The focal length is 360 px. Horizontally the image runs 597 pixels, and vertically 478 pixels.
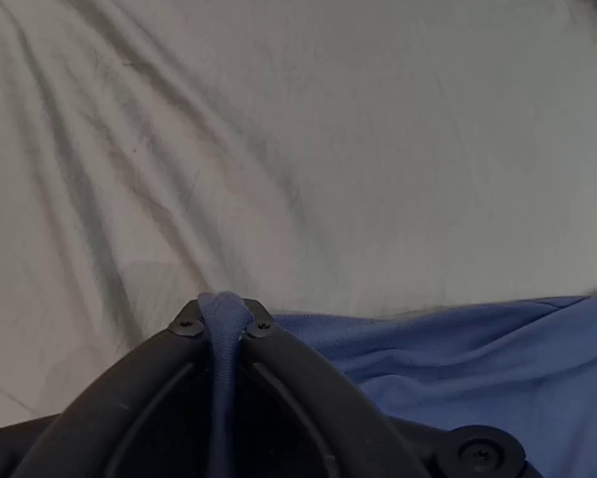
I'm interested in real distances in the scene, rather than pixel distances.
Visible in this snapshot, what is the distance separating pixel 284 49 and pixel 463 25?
0.796 feet

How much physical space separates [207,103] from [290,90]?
0.057 m

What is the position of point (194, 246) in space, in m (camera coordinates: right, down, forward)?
(-0.047, 0.004, 0.163)

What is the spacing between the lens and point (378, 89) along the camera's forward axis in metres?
0.247

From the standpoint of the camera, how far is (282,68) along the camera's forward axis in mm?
235

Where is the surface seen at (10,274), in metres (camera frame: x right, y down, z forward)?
(-0.129, 0.025, 0.133)

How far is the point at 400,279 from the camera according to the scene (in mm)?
180

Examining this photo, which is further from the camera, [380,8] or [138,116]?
[380,8]

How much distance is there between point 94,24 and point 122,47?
0.047 meters

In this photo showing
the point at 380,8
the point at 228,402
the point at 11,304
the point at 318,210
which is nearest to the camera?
the point at 228,402

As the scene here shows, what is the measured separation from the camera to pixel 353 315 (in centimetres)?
16.6

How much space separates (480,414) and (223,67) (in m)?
0.255

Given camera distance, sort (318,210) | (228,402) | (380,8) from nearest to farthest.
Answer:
(228,402) → (318,210) → (380,8)

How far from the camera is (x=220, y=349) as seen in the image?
96mm

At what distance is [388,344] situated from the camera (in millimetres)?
160

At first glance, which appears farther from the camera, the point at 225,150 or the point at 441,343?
the point at 225,150

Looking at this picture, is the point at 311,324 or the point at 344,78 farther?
the point at 344,78

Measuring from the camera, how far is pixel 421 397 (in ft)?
0.506

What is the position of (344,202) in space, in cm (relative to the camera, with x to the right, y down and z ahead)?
(2.4, -1.9, 19.4)

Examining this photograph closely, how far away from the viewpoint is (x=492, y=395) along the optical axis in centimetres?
15.9

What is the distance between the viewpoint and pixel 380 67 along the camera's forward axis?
0.856ft

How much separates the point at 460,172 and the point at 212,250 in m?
0.163

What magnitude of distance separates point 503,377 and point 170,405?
0.528 feet
